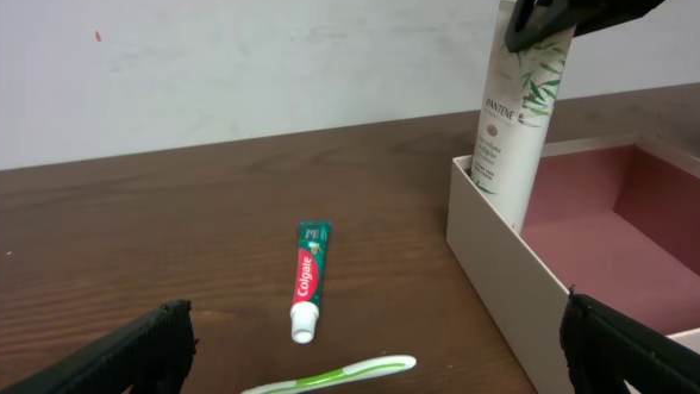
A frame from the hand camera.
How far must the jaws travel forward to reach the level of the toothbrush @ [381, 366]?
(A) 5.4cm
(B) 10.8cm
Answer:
(B)
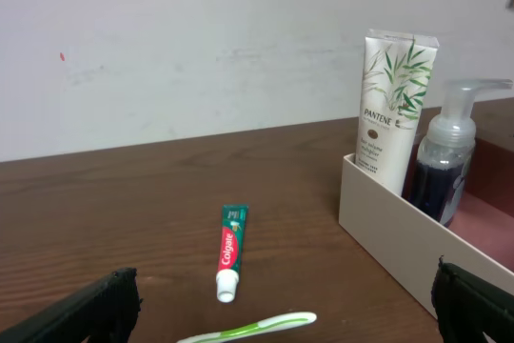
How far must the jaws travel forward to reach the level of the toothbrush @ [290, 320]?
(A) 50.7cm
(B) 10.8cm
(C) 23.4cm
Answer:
(B)
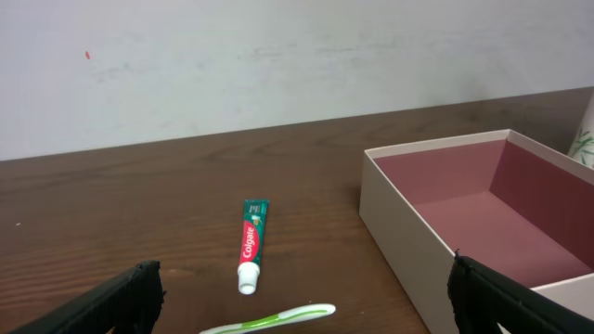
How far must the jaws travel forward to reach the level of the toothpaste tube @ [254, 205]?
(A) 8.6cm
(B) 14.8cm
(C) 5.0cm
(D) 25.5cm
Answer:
(D)
